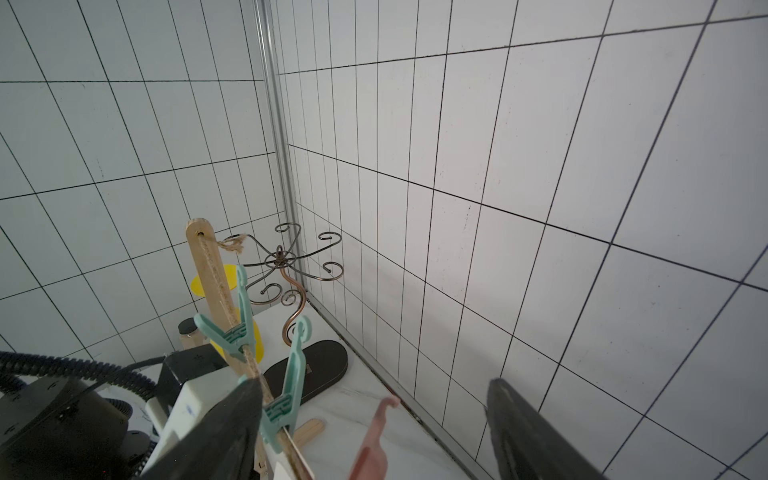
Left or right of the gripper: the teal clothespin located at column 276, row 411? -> left
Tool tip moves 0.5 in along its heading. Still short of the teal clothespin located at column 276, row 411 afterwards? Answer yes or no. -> yes
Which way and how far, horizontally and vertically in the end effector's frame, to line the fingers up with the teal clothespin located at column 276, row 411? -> left: 2.1 in, down: 2.1 in
